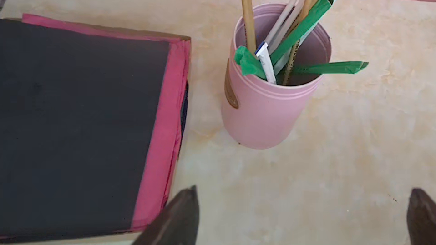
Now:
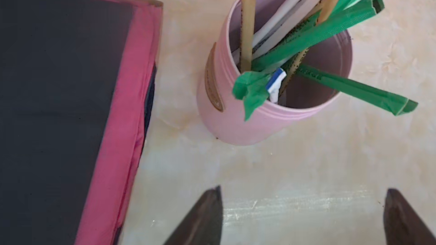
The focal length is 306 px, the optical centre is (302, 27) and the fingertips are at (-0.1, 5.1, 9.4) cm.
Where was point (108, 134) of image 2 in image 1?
[155, 136]
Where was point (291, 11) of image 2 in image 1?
[282, 24]
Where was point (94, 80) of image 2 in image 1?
[143, 97]
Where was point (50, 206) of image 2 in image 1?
[116, 188]
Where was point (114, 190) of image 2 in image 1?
[161, 177]
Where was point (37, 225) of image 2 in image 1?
[107, 201]
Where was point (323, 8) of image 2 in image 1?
[301, 14]
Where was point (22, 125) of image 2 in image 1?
[95, 130]
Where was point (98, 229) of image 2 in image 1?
[149, 205]
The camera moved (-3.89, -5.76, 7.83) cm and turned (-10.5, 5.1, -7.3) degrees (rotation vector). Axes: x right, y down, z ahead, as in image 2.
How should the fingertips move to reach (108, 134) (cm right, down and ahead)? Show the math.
Match in image 1: (155, 136)
Lens distortion: small
Corrected for the turn = (155, 136) rotated by (10.5, -5.1, 7.3) degrees = (118, 59)
Parallax in y = 59 - 134 = -75 px
Pixels from centre = 59 - 27 = 32 px
Depth = (focal length · move down - pixels from centre · move ahead) / parallax = (306 · (-5.76) - 32 · 7.83) / (-75) = (-1762.56 - 250.56) / (-75) = -2013.12 / (-75) = 26.8 cm
Right of the camera ≈ -16.9 cm
Down from the camera ≈ 8.8 cm
Offset = (right, down, depth) - fingertips = (-16.9, 8.8, 26.8) - (-0.1, 5.1, 9.4) = (-16.8, 3.7, 17.4) cm
Is that point where the fingertips would close? no
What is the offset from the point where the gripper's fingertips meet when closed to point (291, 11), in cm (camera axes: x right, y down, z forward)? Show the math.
Match in image 1: (282, 24)
Lens distortion: small
Corrected for the turn = (282, 24) rotated by (10.5, -5.1, 7.3) degrees = (258, -37)
Parallax in y = -37 - 11 = -48 px
Pixels from centre = -37 - 27 = -64 px
Depth = (focal length · move down - pixels from centre · move ahead) / parallax = (306 · (-5.76) - (-64) · 7.83) / (-48) = (-1762.56 - (-501.12)) / (-48) = -1261.44 / (-48) = 26.3 cm
Right of the camera = (x - centre x) · depth / focal length = (291 - 302) · 26.3 / 306 = -0.9 cm
Down from the camera = (y - centre y) · depth / focal length = (11 - 27) · 26.3 / 306 = -1.4 cm
Offset = (right, down, depth) - fingertips = (-0.9, -1.4, 26.3) - (-0.1, 5.1, 9.4) = (-0.8, -6.5, 16.9) cm
Is that point where the fingertips would close? no
